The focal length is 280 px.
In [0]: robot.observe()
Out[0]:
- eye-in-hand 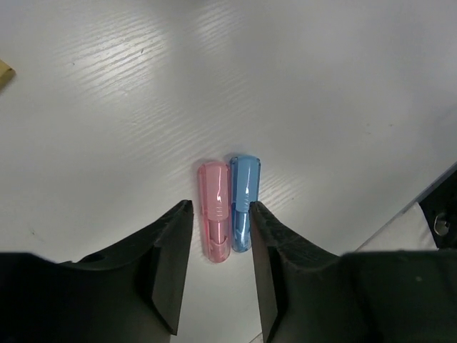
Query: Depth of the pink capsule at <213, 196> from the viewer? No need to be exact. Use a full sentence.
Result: Looking through the camera, the pink capsule at <213, 196> is about 23 cm away.
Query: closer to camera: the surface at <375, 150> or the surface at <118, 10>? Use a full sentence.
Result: When the surface at <375, 150> and the surface at <118, 10> are compared by distance to the camera, the closer is the surface at <118, 10>.
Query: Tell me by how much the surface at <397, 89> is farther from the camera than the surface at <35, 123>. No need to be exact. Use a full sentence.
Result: Measured from the camera, the surface at <397, 89> sits behind the surface at <35, 123> by 12 cm.
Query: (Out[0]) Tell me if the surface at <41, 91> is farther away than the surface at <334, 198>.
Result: nope
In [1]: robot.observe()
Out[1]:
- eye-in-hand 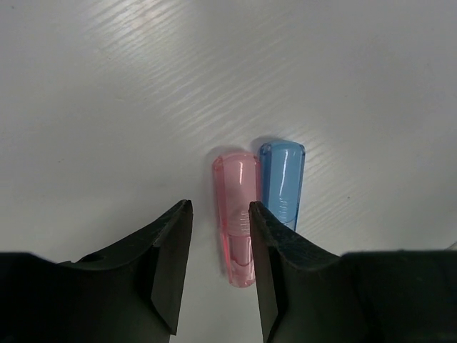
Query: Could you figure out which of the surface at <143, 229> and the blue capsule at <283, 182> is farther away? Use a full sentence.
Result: Depth comparison of the surface at <143, 229> and the blue capsule at <283, 182>: the farther is the blue capsule at <283, 182>.
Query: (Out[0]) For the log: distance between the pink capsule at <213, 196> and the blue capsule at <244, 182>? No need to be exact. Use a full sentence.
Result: A string stretched from the pink capsule at <213, 196> to the blue capsule at <244, 182> would measure 3 cm.
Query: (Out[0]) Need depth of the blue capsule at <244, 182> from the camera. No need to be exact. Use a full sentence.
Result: The blue capsule at <244, 182> is at a depth of 24 cm.
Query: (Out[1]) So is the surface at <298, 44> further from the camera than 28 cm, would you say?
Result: nope
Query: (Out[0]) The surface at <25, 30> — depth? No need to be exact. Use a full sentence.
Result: The camera depth at the surface at <25, 30> is 19 cm.
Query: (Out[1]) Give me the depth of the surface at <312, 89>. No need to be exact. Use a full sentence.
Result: Along the camera's viewing axis, the surface at <312, 89> is 17 cm out.
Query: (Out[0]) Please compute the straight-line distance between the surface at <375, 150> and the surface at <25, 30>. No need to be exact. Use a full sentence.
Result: The direct distance between the surface at <375, 150> and the surface at <25, 30> works out to 33 cm.
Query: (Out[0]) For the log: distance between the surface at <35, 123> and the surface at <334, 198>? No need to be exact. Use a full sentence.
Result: The surface at <35, 123> and the surface at <334, 198> are 27 cm apart.
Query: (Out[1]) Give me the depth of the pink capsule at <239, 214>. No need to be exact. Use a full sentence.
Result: In camera coordinates, the pink capsule at <239, 214> has a depth of 17 cm.
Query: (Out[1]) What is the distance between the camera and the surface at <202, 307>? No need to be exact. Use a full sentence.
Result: The distance from the camera to the surface at <202, 307> comes out to 18 cm.
